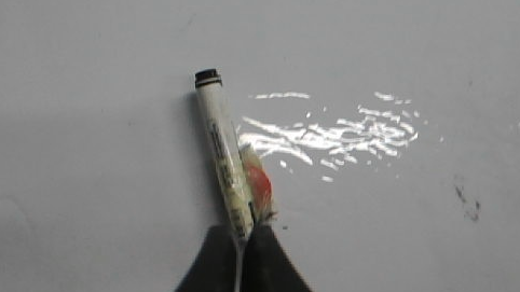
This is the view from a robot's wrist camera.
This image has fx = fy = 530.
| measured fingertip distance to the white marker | 18.0 cm |
